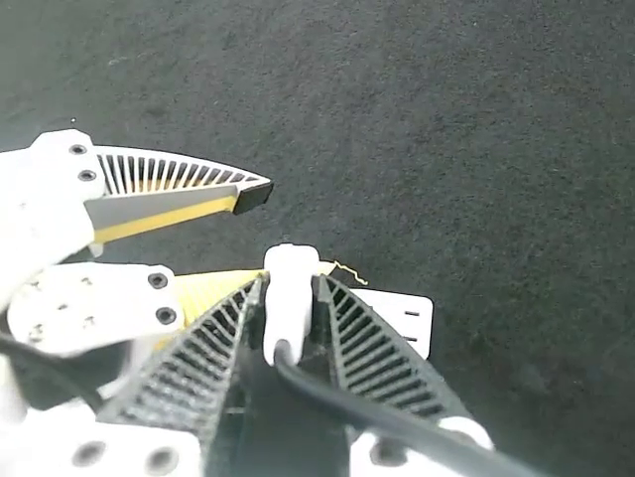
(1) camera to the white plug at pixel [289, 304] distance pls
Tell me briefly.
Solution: Depth: 12.2 centimetres.
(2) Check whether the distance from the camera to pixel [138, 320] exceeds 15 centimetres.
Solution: No.
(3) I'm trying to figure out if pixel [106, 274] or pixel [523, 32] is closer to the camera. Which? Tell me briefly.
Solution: That would be pixel [106, 274].
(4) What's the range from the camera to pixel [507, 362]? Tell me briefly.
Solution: About 21.1 centimetres from the camera.
